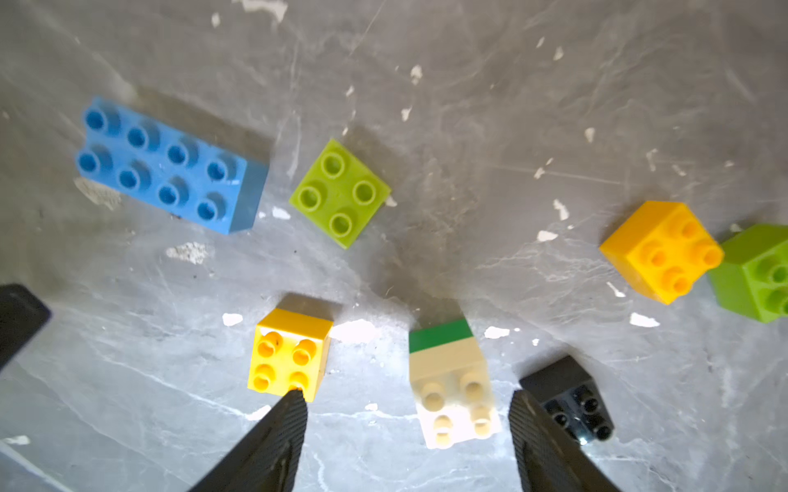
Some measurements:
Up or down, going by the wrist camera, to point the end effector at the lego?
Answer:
up
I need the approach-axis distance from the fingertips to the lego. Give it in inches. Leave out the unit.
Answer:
2.0
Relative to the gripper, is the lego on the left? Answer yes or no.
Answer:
Yes
